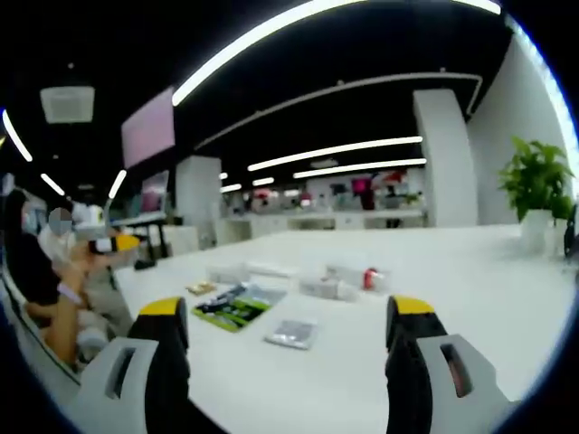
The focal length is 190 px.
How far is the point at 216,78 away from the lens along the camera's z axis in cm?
217.3

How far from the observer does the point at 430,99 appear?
190.2cm

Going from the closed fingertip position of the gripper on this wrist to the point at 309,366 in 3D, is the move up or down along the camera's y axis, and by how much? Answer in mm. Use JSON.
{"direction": "down", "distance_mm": 114}

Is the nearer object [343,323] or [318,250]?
[343,323]

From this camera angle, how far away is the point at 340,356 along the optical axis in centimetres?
17.8

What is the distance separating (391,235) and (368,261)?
451mm

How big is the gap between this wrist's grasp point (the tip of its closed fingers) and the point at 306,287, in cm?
26.5

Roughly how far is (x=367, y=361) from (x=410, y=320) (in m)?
0.15

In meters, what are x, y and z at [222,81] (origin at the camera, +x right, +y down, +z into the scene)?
(-1.008, -2.057, 2.279)

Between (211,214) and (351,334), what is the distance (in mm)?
4663

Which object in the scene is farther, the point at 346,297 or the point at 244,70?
the point at 244,70

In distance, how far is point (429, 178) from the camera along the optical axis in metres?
2.34

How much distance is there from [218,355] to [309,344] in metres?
0.12

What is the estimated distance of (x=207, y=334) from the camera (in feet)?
0.73

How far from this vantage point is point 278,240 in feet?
3.45

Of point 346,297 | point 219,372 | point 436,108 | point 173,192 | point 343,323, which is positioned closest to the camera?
point 219,372

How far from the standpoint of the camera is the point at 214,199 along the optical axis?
4548mm

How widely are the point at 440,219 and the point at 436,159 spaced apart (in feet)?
2.79

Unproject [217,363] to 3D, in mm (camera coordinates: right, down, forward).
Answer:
(-83, 174, 167)

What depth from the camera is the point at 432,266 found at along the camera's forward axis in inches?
16.69

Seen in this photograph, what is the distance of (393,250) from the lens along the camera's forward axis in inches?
24.54

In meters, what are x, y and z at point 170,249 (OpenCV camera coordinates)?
(-1.348, 0.376, 1.887)

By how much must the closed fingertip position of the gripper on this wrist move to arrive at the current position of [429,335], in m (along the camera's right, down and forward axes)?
(0.049, -0.004, -0.074)

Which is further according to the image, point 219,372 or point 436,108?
point 436,108

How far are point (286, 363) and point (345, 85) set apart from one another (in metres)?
2.98

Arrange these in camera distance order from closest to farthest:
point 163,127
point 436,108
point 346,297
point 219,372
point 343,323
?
point 219,372, point 343,323, point 346,297, point 163,127, point 436,108

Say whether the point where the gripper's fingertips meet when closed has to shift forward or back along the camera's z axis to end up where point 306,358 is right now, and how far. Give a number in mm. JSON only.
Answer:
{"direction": "forward", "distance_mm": 54}
